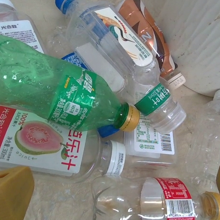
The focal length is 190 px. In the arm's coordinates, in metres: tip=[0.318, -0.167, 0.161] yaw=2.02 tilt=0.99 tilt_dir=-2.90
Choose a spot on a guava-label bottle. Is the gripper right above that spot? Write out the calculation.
Guava-label bottle: pixel (42, 144)
Where the gripper would land: (84, 190)
Error right in the image: about -0.050 m
Error up in the image: about 0.036 m
Image right, in the arm's axes = (cos(yaw), sin(yaw)) = (cos(2.02), sin(2.02)) = (-0.434, 0.901)
Image up, in the arm's axes = (-sin(yaw), cos(yaw)) = (-0.901, -0.434)
Move = error right * image right + error up * image up = -0.050 * (-0.434, 0.901) + 0.036 * (-0.901, -0.434) = (-0.011, -0.061) m
Target = tip + move = (0.318, -0.167) + (-0.011, -0.061) = (0.307, -0.228) m
Length of the move = sqrt((-0.011)^2 + (-0.061)^2) = 0.062 m
Lined up (within 0.02 m)? 0.062 >= 0.02, so no
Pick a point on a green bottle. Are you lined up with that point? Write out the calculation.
Green bottle: pixel (52, 87)
Where the gripper would land: (84, 190)
Error right in the image: about -0.048 m
Error up in the image: about 0.074 m
Image right, in the arm's axes = (cos(yaw), sin(yaw)) = (cos(2.02), sin(2.02)) = (-0.434, 0.901)
Image up, in the arm's axes = (-sin(yaw), cos(yaw)) = (-0.901, -0.434)
Move = error right * image right + error up * image up = -0.048 * (-0.434, 0.901) + 0.074 * (-0.901, -0.434) = (-0.046, -0.075) m
Target = tip + move = (0.318, -0.167) + (-0.046, -0.075) = (0.272, -0.242) m
Length of the move = sqrt((-0.046)^2 + (-0.075)^2) = 0.088 m
Lined up (within 0.02 m)? 0.088 >= 0.02, so no
